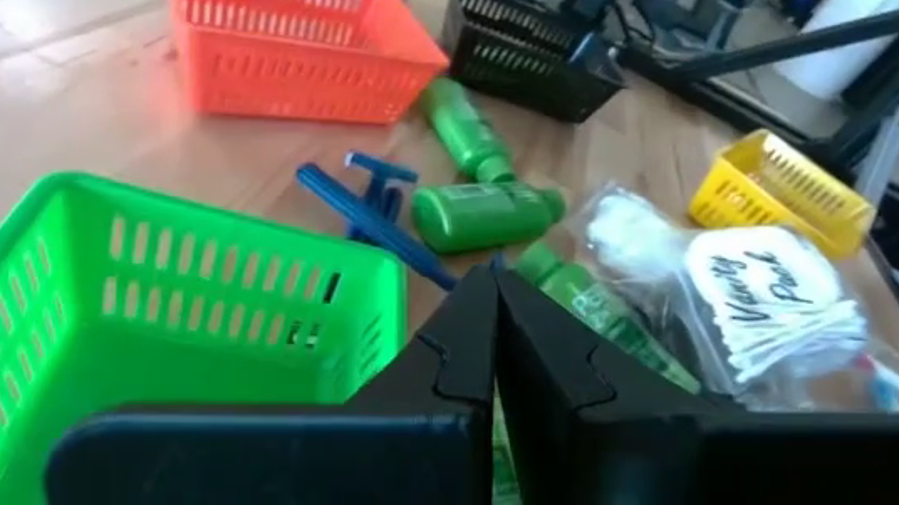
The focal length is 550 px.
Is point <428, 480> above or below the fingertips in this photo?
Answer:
In the photo, point <428, 480> is below the fingertips.
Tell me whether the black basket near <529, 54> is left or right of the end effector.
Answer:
right
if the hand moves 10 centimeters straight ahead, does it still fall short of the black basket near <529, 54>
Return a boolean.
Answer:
True
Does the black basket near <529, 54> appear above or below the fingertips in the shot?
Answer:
In the shot, the black basket near <529, 54> is above the fingertips.
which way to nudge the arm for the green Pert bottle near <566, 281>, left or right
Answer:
right
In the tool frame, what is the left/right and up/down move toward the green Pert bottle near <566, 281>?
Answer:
Move the gripper 4.9 centimeters right and 6.8 centimeters down.
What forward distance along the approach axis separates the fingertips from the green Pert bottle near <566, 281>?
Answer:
The green Pert bottle near <566, 281>: 14.0 centimeters.
